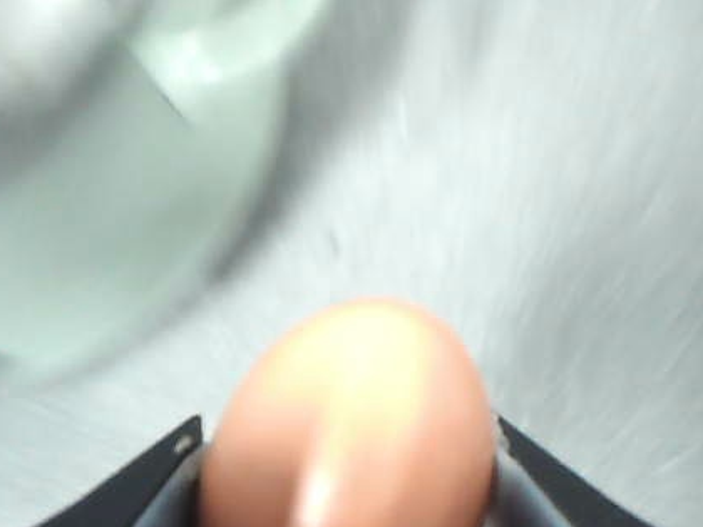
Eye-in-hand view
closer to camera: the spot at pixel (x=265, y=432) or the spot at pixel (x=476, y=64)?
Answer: the spot at pixel (x=265, y=432)
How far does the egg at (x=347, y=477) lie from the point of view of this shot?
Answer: about 0.110m
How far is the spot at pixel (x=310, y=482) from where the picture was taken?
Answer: about 0.109m
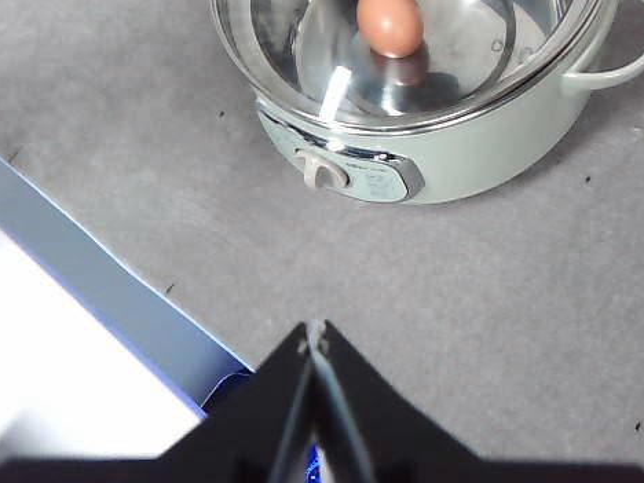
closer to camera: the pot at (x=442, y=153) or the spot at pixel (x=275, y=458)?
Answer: the spot at pixel (x=275, y=458)
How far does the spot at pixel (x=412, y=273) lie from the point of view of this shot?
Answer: about 0.458m
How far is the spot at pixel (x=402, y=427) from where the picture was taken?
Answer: about 0.088m
